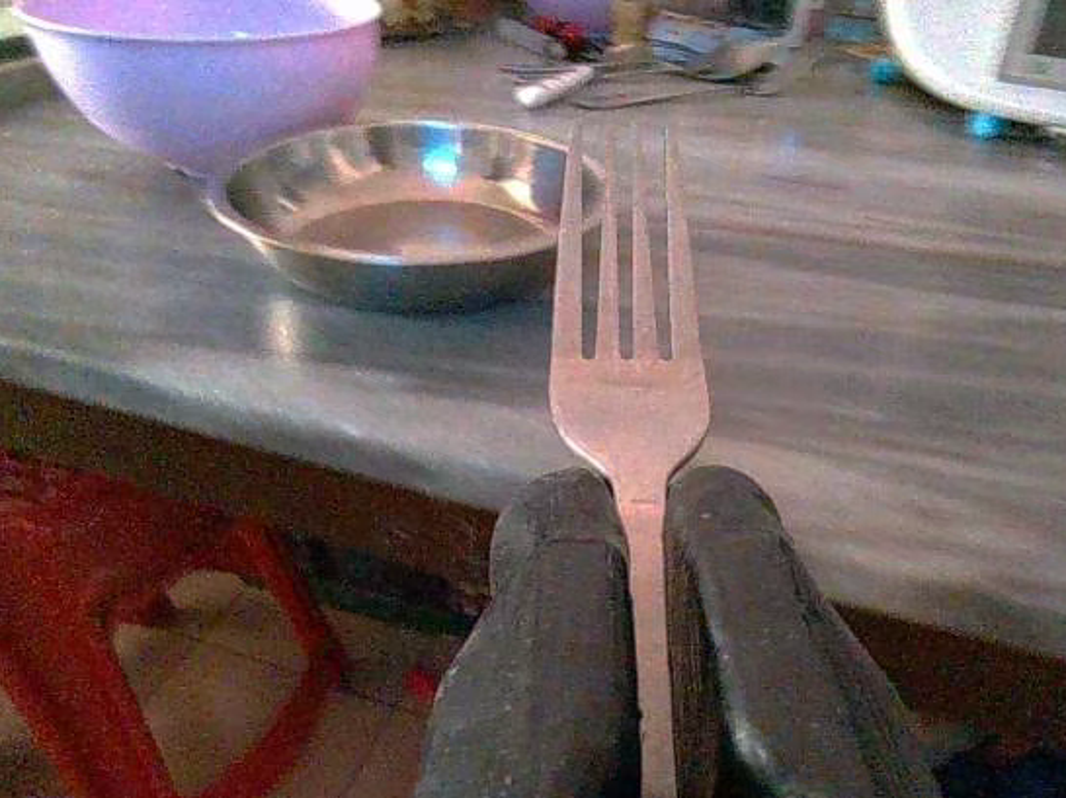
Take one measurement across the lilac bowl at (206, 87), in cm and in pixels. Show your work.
True span ≈ 12.2 cm
Edge pixels: (59, 87), (366, 87)
Span in the image = 366 - 59 = 307 px
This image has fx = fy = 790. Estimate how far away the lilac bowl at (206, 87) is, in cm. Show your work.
Distance from the camera = focal length × true span / span in the image = 790 × 12.2 / 307 = 31.4 cm
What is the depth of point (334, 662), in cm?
91.9
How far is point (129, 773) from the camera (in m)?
0.67
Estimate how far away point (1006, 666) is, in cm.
19.7
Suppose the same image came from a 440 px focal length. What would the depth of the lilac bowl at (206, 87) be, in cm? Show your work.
Distance from the camera = focal length × true span / span in the image = 440 × 12.2 / 307 = 17.5 cm
